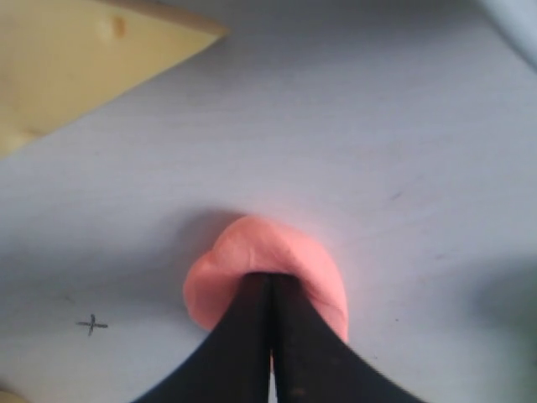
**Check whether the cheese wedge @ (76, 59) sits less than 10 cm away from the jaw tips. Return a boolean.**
true

